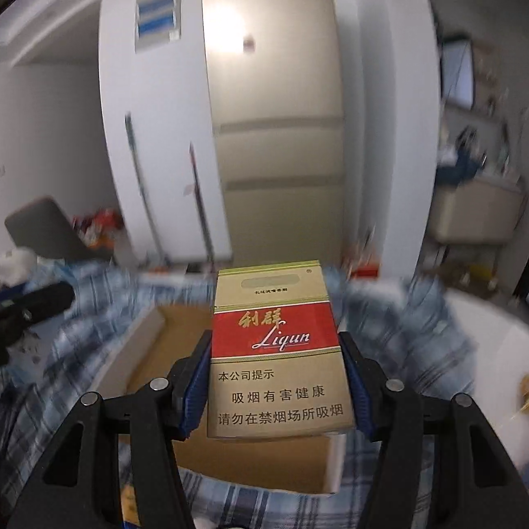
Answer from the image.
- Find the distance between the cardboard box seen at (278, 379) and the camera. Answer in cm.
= 9
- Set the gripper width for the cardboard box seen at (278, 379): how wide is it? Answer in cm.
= 5
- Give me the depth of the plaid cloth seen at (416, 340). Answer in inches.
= 9
